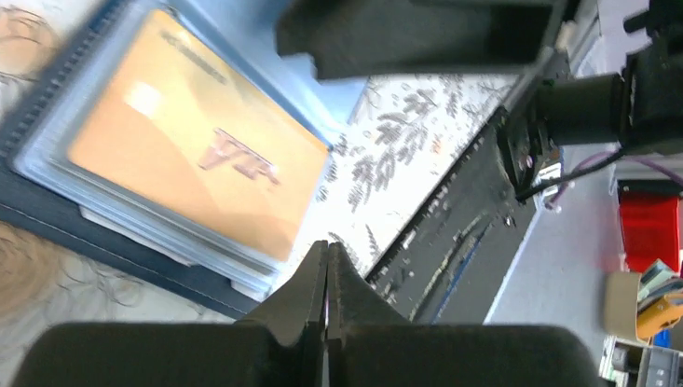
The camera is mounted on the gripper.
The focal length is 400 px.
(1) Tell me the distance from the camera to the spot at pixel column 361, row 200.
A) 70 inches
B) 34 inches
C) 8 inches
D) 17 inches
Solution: C)
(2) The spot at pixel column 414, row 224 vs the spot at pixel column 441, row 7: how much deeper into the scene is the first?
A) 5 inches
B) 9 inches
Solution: A)
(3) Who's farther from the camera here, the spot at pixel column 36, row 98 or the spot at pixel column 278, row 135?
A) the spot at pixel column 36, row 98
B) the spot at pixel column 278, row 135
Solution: B)
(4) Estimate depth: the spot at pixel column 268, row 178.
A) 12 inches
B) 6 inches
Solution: B)
